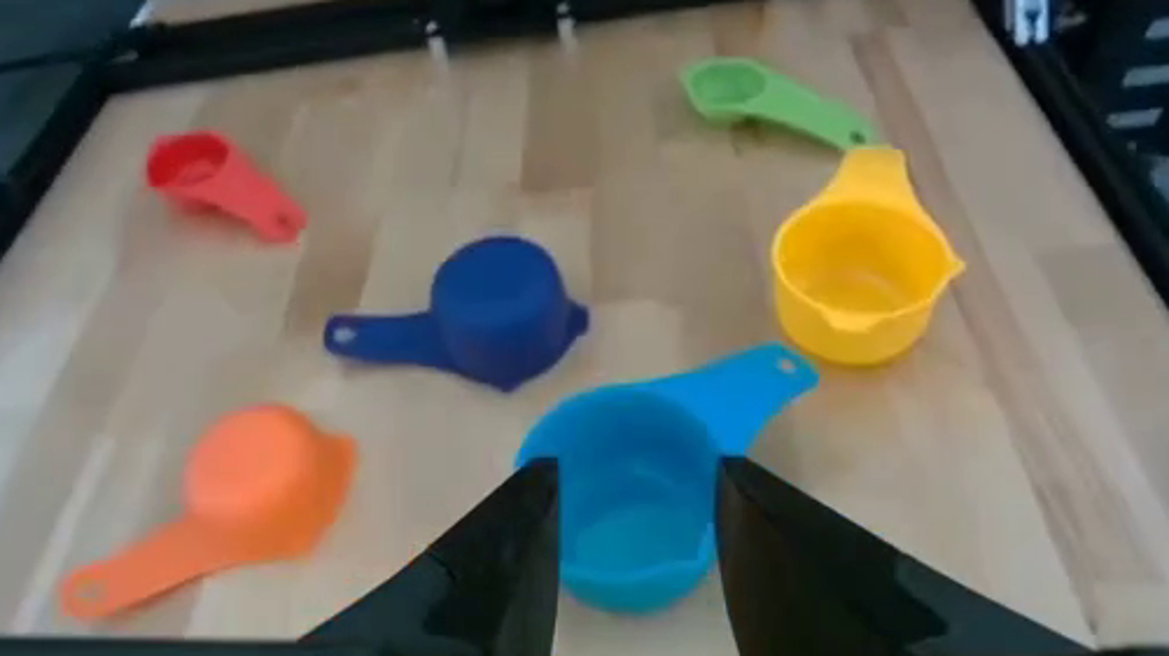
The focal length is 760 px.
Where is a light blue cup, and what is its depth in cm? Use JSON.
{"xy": [638, 437], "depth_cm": 32.9}
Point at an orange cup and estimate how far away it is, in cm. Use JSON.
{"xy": [269, 470], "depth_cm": 34.3}
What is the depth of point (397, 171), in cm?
53.4
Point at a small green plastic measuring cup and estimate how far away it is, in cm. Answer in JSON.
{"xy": [736, 89], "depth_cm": 49.8}
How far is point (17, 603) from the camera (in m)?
0.36
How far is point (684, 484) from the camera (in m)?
0.33
